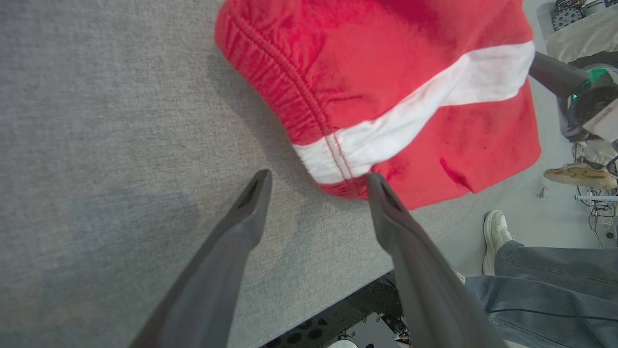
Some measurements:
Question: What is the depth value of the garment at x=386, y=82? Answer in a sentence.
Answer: In camera coordinates, the garment at x=386, y=82 has a depth of 3.8 in.

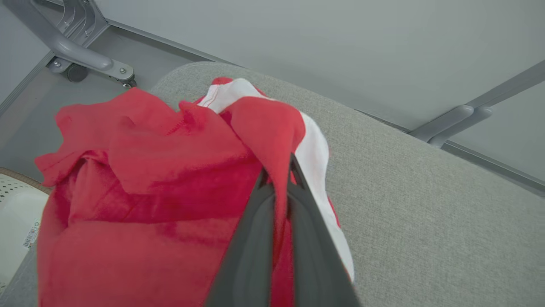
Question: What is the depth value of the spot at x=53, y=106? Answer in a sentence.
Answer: In camera coordinates, the spot at x=53, y=106 has a depth of 19.7 in.

